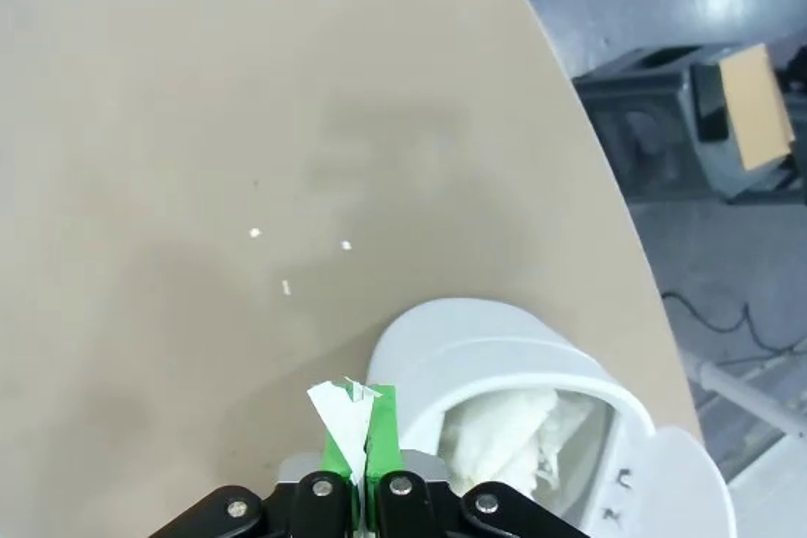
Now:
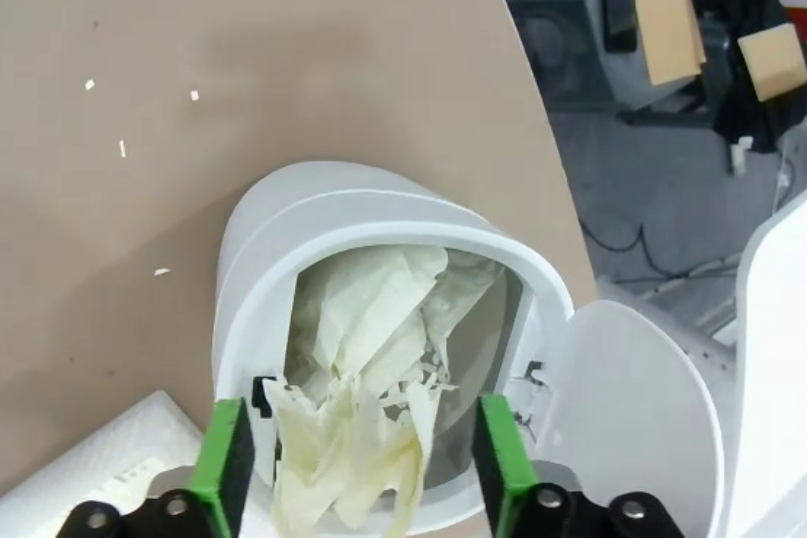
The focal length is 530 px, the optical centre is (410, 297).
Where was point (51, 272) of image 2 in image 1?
[219, 383]
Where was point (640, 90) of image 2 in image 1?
[735, 177]
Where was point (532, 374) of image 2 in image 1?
[622, 479]
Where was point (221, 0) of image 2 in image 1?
[362, 163]
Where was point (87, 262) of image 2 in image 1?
[252, 377]
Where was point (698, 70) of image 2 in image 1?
[788, 149]
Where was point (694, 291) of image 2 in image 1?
[799, 365]
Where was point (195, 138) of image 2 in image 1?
[346, 280]
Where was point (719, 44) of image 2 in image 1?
[805, 119]
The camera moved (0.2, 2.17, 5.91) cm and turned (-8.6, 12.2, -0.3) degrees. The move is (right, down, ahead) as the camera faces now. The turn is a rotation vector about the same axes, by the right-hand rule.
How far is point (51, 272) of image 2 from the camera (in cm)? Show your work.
Same point in image 1: (219, 383)
Lens distortion: too large to triangulate
Depth by eye ≈ 24.3 cm
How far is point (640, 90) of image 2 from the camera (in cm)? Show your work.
Same point in image 1: (735, 177)
Lens distortion: too large to triangulate
Depth by eye ≈ 86.4 cm
